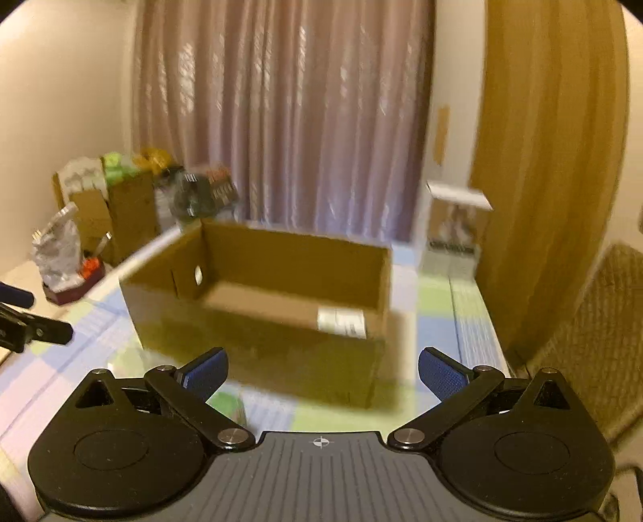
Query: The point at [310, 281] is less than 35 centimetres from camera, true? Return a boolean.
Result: False
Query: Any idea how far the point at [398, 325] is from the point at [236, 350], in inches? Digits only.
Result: 10.9
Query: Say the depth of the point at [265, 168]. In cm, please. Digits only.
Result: 152.1
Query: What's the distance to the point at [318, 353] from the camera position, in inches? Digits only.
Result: 11.8
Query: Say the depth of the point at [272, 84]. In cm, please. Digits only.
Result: 129.8
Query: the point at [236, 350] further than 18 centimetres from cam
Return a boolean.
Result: True
